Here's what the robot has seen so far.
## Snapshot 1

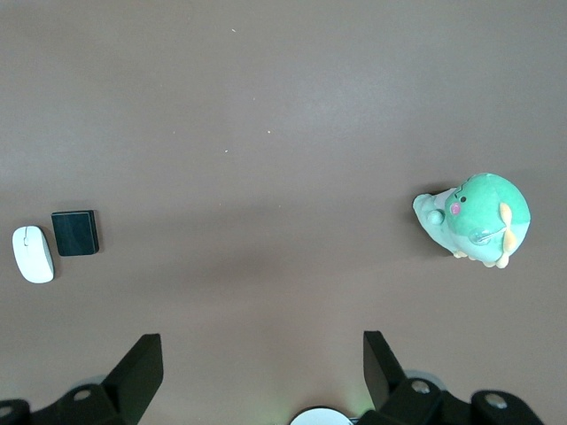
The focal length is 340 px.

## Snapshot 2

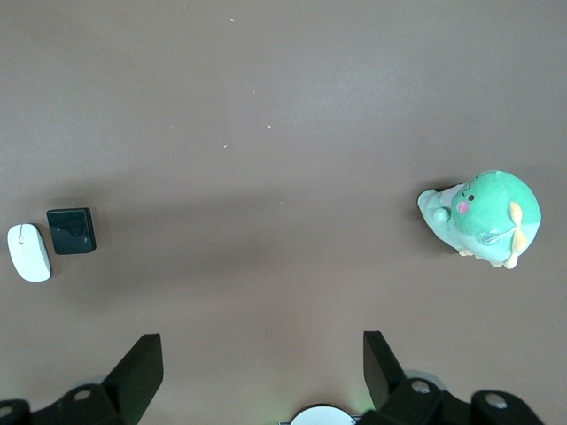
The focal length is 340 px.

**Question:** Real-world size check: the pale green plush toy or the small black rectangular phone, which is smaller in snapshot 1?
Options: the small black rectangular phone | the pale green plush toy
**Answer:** the small black rectangular phone

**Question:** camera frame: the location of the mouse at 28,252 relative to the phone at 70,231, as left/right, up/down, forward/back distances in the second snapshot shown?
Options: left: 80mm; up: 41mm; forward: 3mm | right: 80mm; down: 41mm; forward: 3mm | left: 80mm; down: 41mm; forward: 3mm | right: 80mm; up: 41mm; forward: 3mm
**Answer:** left: 80mm; down: 41mm; forward: 3mm

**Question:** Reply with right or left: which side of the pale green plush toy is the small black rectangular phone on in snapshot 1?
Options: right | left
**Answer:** left

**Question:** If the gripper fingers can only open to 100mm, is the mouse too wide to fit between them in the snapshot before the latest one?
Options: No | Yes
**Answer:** No

